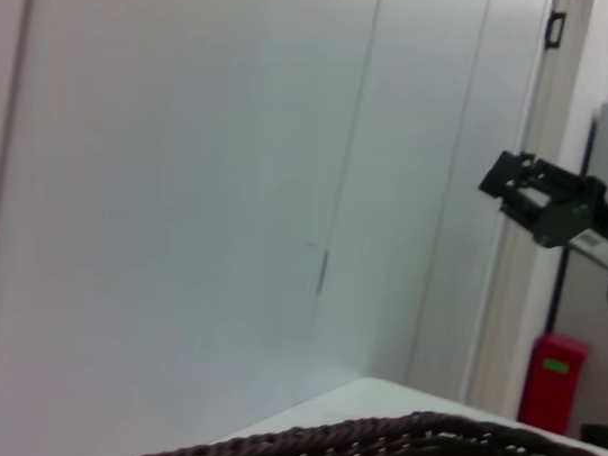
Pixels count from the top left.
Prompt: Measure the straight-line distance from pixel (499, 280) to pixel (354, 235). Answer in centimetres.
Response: about 162.0 centimetres

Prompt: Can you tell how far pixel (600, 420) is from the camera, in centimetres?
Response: about 238.2 centimetres

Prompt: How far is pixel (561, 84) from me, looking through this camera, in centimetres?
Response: about 218.9 centimetres

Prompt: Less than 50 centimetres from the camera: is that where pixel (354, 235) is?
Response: nope

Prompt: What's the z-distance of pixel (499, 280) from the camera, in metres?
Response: about 2.227 metres

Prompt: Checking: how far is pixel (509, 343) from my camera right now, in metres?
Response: about 2.185 metres

